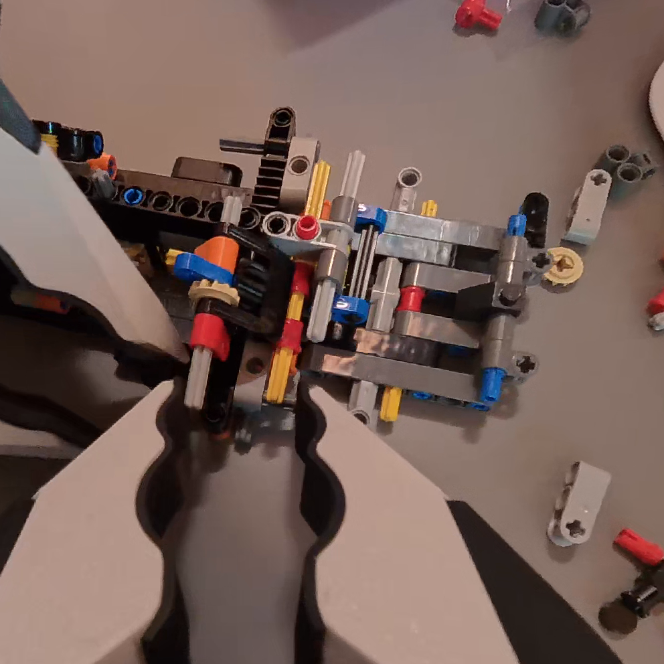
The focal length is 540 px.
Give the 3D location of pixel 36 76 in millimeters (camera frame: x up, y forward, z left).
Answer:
(94, 214, 115)

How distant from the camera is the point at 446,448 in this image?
15.9 centimetres

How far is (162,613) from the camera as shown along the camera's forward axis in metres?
0.063

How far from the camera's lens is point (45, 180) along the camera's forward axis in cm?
10.5

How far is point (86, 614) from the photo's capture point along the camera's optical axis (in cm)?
6.1

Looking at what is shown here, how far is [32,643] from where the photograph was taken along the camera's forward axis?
0.056 m

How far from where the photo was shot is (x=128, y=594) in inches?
2.57

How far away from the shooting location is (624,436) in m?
0.166

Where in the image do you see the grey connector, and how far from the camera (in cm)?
(579, 502), 14.7 cm

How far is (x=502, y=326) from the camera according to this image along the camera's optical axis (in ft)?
0.523

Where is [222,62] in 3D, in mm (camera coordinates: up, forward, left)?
(96, 223, 44)
